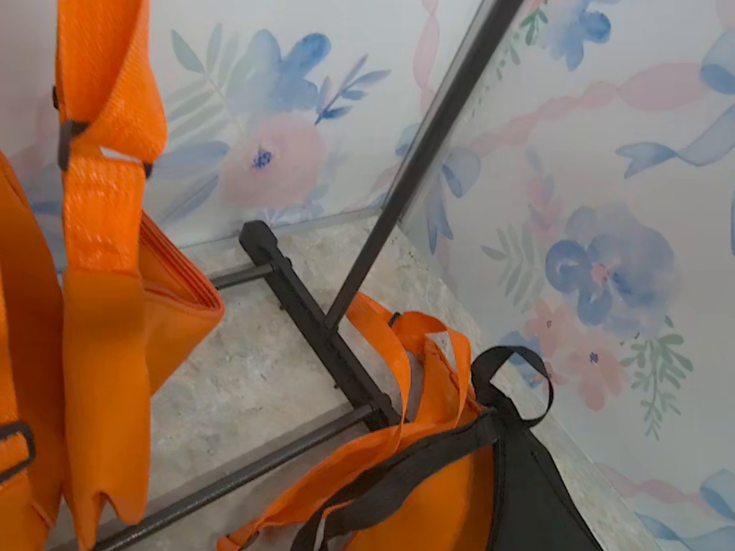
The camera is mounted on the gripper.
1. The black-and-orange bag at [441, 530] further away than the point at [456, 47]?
no
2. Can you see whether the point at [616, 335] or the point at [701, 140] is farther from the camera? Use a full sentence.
Comparing the point at [616, 335] with the point at [701, 140], the object at greater depth is the point at [616, 335].
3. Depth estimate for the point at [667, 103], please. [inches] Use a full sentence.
The scene depth at the point at [667, 103] is 23.3 in.
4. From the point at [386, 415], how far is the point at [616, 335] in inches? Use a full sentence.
As the crow flies, the point at [386, 415] to the point at [616, 335] is 12.1 in.
